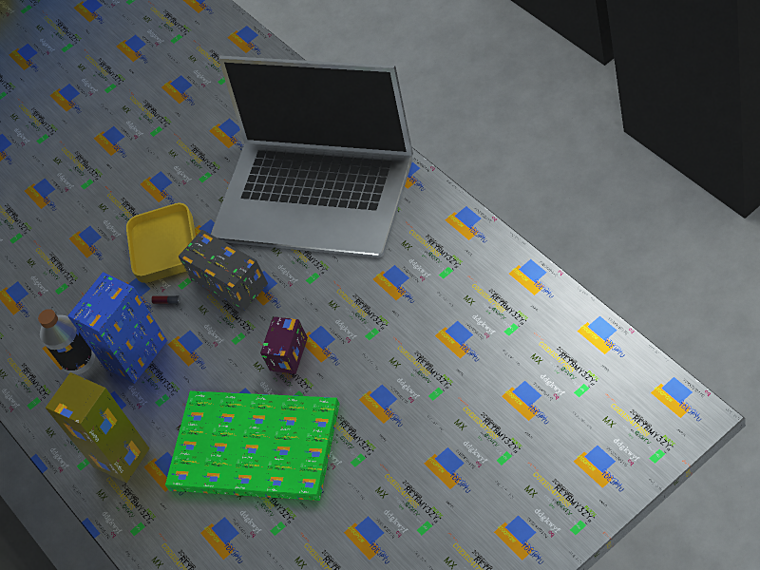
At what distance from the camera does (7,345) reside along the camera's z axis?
2.763 meters

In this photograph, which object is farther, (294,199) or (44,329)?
(294,199)

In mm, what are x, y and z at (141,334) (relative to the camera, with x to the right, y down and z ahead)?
(-406, 85, 2619)

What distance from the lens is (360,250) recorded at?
2696 mm

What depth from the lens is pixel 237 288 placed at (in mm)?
2643

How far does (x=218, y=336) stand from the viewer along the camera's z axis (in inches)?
105.27

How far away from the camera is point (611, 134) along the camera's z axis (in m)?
3.709

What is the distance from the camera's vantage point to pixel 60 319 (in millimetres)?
2611

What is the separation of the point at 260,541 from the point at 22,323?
66.4cm

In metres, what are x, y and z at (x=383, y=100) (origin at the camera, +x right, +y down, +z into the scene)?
(0.006, -0.325, 2.706)

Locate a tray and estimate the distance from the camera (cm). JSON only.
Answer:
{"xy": [159, 241], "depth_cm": 281.6}

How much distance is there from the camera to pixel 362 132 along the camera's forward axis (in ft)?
9.122

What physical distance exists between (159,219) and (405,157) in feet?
1.542

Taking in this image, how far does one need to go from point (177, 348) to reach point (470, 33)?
5.323ft

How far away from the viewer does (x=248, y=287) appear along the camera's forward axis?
105.09 inches

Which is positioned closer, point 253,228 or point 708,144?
point 253,228

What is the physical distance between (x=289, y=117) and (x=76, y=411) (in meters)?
0.718

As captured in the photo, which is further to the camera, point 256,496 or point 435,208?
point 435,208
